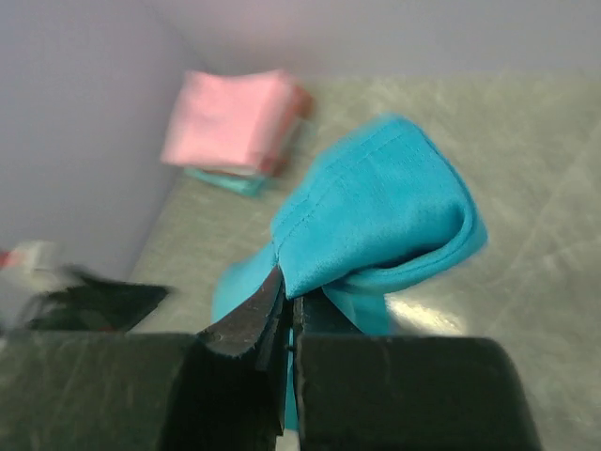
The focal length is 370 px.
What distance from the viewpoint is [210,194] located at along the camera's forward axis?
2.564 ft

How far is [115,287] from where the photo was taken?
0.438 meters

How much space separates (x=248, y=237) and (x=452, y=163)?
1.204ft

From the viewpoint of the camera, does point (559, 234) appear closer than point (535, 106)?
Yes

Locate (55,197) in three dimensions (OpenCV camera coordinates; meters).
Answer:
(-0.490, -0.051, 0.711)

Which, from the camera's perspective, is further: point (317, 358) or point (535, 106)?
point (535, 106)

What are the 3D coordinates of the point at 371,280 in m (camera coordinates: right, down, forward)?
(0.020, 0.018, 0.115)

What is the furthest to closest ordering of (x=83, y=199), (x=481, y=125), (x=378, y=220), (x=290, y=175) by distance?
(x=83, y=199), (x=290, y=175), (x=481, y=125), (x=378, y=220)

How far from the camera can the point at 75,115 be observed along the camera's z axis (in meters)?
0.709

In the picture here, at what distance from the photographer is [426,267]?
11.1 cm

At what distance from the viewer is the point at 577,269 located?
0.407 meters

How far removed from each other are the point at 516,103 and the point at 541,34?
8.8 centimetres

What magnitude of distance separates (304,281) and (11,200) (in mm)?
767

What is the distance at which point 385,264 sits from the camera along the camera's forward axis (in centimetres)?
11.4

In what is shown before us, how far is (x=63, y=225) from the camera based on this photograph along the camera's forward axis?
73.1 cm

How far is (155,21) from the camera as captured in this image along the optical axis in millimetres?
792

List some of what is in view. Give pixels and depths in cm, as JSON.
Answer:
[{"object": "shirt", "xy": [380, 211], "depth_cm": 11.2}]

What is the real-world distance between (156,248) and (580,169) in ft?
2.509
